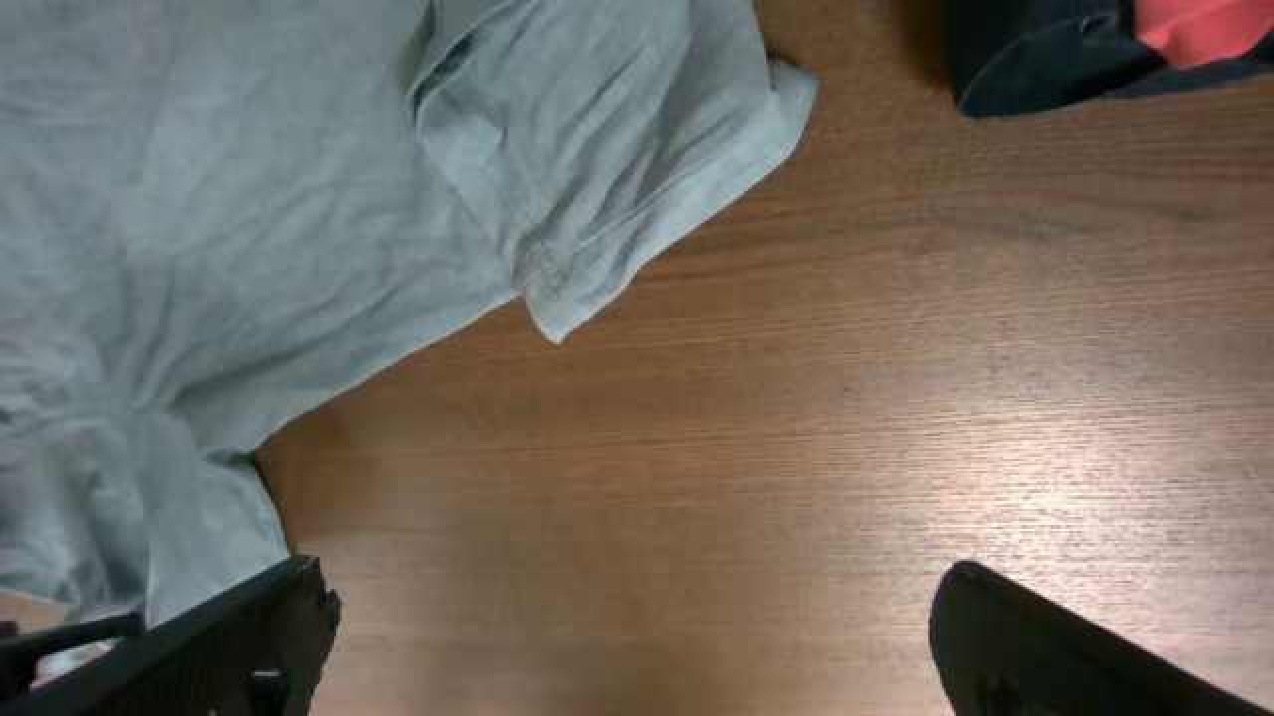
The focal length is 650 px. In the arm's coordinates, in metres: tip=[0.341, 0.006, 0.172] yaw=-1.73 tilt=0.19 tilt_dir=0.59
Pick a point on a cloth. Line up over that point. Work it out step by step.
Cloth: pixel (1201, 30)
Going straight down, the gripper lands at: (689, 317)
Offset right in the picture ≈ 0.141 m
Offset up in the picture ≈ 0.097 m
Picture right, in the arm's axes = (cos(yaw), sin(yaw)) = (cos(-1.73), sin(-1.73)) = (-0.159, -0.987)
Picture up, in the arm's axes = (-sin(yaw), cos(yaw)) = (0.987, -0.159)
Move = offset right × picture right + offset up × picture up = 0.141 × (-0.159, -0.987) + 0.097 × (0.987, -0.159) = (0.073, -0.155) m
Goal = tip + move = (0.341, 0.006) + (0.073, -0.155) = (0.414, -0.149) m
Length of the move = √(0.073² + (-0.155)²) = 0.171 m
Lined up already (within 0.02 m)? 0.171 ≥ 0.02, so no
